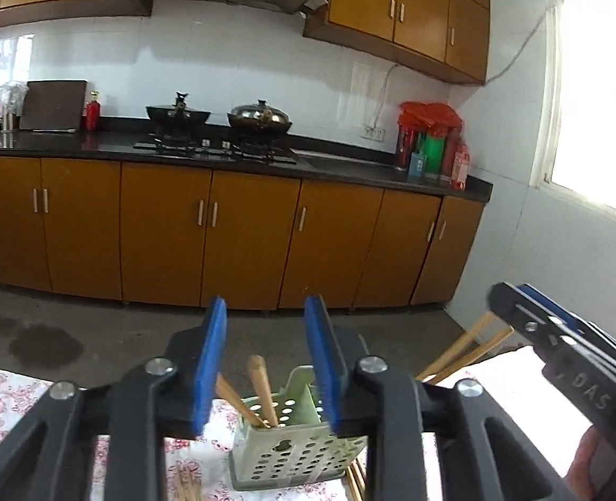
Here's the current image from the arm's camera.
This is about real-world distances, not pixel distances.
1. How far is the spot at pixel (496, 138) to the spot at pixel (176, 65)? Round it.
1.9 metres
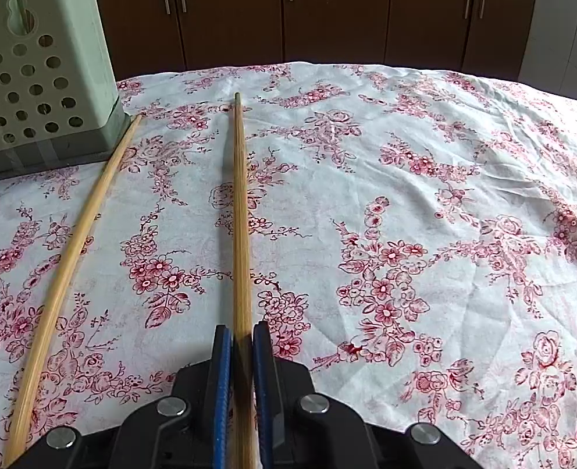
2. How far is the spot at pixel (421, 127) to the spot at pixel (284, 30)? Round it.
1.2 metres
